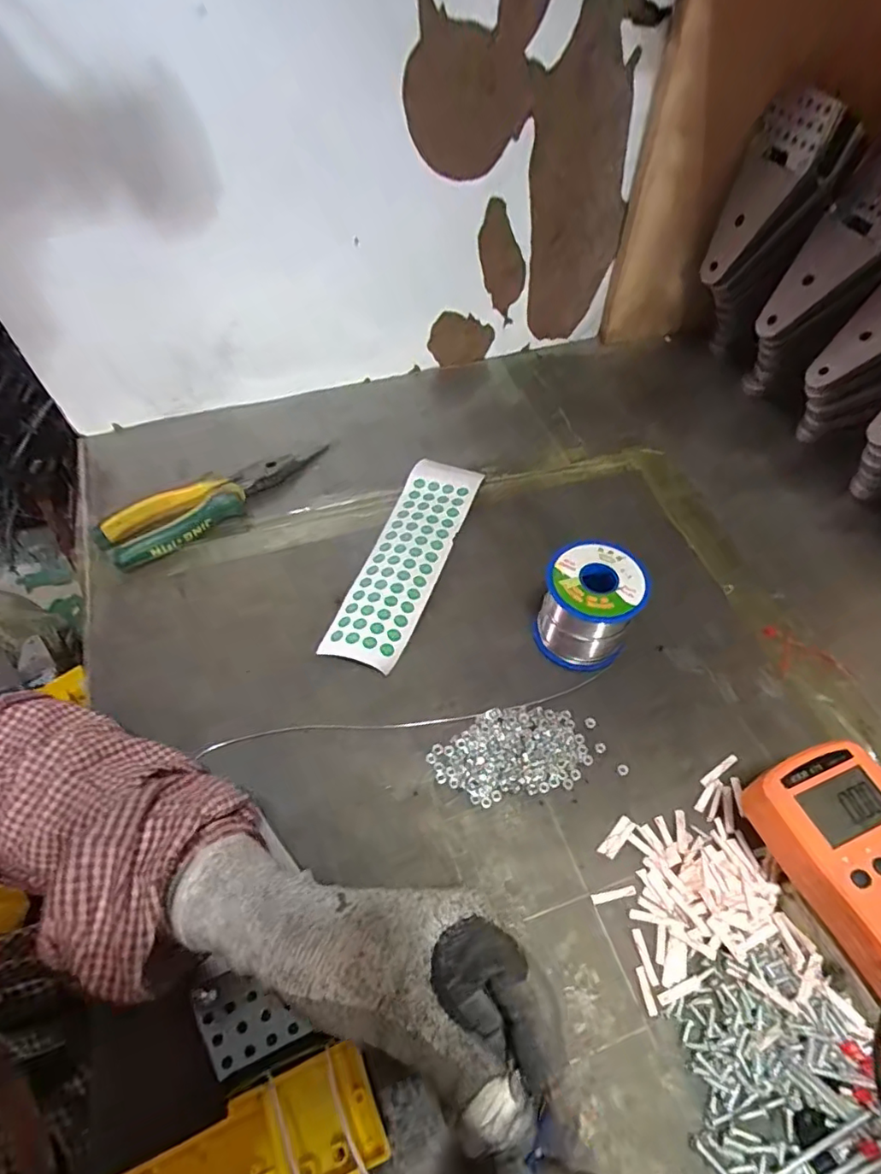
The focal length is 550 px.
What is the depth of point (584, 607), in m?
0.346
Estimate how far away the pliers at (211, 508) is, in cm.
44.4
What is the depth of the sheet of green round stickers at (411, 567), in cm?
43.2
